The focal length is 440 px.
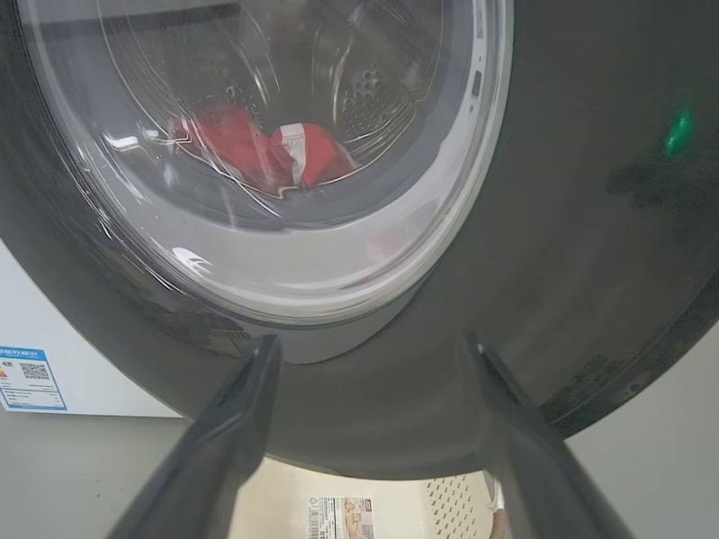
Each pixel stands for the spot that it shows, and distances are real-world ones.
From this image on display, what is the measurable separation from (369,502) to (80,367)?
1.279ft

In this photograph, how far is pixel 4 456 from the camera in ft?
1.678

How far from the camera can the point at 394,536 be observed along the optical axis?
511 mm

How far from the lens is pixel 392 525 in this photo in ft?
1.715

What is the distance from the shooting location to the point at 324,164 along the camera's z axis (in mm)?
466

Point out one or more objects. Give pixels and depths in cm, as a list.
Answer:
- paper label [341,519]: 51.8 cm

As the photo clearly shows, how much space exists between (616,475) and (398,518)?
1.211 feet

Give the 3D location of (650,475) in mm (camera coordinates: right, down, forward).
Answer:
(468, 332, 658)

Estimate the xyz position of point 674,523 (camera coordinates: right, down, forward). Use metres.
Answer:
(0.465, 0.373, 0.591)

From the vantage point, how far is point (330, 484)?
554 millimetres

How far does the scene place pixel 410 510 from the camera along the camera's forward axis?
54.3cm

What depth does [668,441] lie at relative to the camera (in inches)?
28.55

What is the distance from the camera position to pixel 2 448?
0.520m
